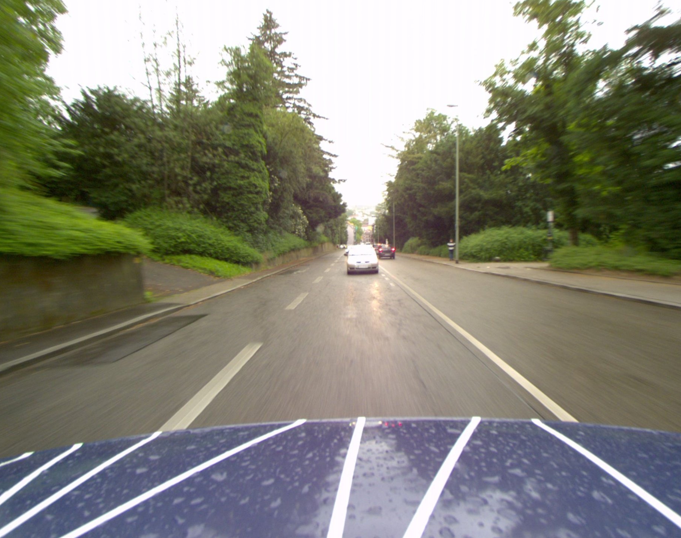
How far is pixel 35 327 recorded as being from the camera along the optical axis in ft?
22.7

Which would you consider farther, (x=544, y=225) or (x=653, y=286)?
(x=544, y=225)

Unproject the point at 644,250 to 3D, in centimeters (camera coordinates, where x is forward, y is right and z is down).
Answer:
(1033, 986, -58)

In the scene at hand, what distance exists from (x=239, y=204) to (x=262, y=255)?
355 cm

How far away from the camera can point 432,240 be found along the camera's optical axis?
3576 centimetres

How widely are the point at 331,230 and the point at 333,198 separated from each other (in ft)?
113

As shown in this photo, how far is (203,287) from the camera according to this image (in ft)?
47.5

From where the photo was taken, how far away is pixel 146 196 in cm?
1954

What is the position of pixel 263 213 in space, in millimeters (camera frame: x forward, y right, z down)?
(22722, -4998, -3711)

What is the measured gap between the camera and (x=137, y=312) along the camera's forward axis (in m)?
9.66

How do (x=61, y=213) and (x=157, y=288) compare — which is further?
(x=157, y=288)

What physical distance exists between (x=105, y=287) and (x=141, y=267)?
5.32ft

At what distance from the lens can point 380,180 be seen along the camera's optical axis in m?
46.2

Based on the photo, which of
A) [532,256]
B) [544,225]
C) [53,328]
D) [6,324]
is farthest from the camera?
[544,225]

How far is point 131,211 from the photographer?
19.9 metres

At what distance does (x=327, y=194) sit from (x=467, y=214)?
21894 millimetres

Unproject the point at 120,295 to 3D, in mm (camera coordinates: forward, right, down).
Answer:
(9278, -5652, 657)

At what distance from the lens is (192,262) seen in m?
17.2

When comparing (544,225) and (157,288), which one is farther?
(544,225)

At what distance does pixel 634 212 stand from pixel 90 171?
88.1ft

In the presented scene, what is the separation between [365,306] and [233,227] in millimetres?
14614

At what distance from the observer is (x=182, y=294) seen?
12.7m

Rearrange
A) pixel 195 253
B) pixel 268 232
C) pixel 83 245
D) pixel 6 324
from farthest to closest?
pixel 268 232
pixel 195 253
pixel 83 245
pixel 6 324
